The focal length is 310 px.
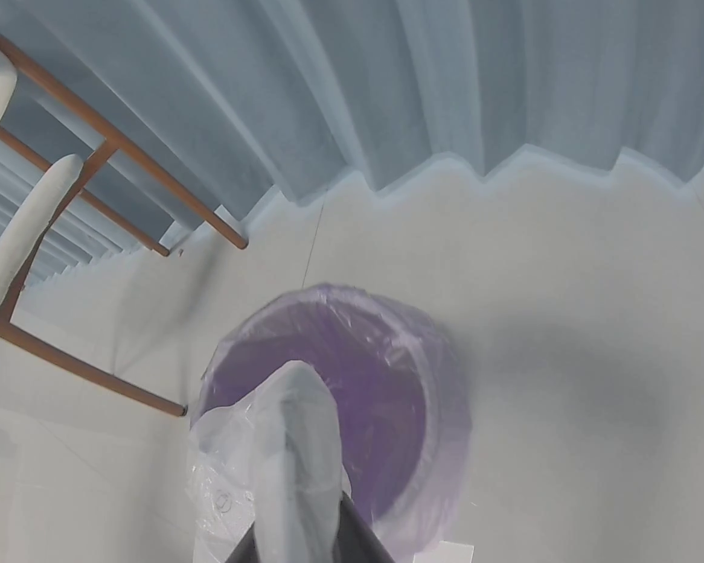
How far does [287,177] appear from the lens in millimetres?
665

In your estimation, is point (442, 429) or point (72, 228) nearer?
point (442, 429)

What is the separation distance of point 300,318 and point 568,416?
0.373 metres

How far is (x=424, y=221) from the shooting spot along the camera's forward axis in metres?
0.600

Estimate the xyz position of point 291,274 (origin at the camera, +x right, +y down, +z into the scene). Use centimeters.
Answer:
(-12.5, -1.5, 64.9)

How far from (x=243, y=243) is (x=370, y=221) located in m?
0.322

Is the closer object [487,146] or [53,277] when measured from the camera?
[487,146]

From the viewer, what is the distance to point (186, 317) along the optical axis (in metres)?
0.712

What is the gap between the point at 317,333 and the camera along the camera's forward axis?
30.4cm

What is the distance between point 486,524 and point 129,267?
1245 millimetres

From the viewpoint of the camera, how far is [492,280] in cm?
49.2

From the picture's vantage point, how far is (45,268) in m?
1.247

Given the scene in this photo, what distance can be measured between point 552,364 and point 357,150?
0.479 meters

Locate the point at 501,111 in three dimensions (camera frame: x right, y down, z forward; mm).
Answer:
(258, -296, 495)

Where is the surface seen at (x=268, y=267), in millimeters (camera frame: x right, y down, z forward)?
(-184, -34, 687)

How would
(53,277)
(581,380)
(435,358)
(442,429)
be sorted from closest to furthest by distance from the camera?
(442,429)
(435,358)
(581,380)
(53,277)

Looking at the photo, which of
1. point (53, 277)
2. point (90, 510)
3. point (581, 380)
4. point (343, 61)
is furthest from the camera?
point (53, 277)

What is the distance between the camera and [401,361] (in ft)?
0.786

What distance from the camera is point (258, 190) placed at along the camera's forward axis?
2.537 feet

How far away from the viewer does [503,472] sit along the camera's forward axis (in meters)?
0.342

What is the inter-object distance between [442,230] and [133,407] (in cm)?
82.6

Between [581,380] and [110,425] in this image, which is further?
[110,425]

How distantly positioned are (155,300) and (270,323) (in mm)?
703
